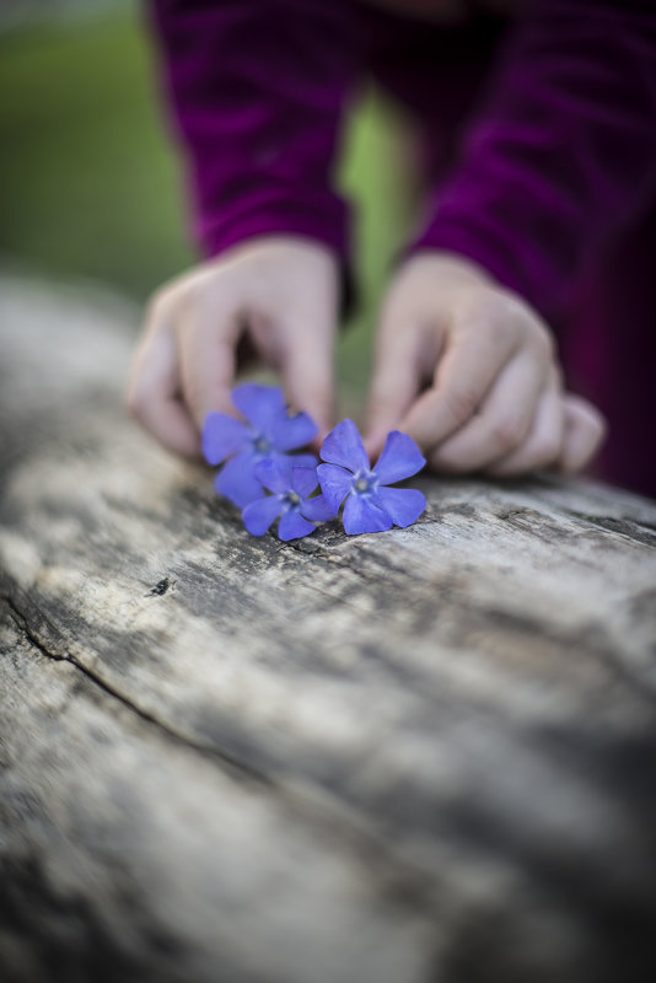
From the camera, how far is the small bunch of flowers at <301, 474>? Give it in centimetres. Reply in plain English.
The small bunch of flowers at <301, 474> appears at a camera distance of 21.2 centimetres.
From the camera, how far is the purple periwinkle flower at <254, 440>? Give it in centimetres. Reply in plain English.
The purple periwinkle flower at <254, 440> appears at a camera distance of 23.5 centimetres.
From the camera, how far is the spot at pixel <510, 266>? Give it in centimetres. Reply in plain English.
The spot at pixel <510, 266> appears at a camera distance of 26.4 centimetres.
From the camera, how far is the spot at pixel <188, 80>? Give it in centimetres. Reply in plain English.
The spot at pixel <188, 80> appears at a camera distance of 29.6 centimetres.
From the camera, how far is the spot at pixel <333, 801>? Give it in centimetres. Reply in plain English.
The spot at pixel <333, 801> appears at a camera distance of 14.4 centimetres.
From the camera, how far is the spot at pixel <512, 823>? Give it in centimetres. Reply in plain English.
The spot at pixel <512, 823> appears at a camera distance of 13.7 centimetres.
